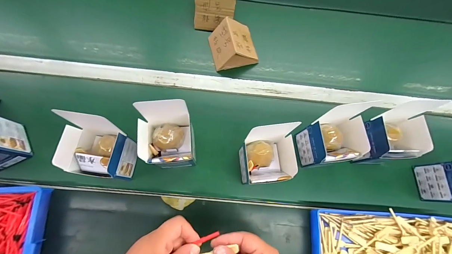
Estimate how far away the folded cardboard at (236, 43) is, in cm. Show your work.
Endpoints: (226, 16), (239, 67)
Real span ≈ 13.0 cm
Span in pixels = √((239 − 226)² + (67 − 16)²) = 53 px
Focal length ≈ 220 px
Distance from the camera = focal length × real span / span in pixels = 220 × 13.0 / 53 = 54.0 cm
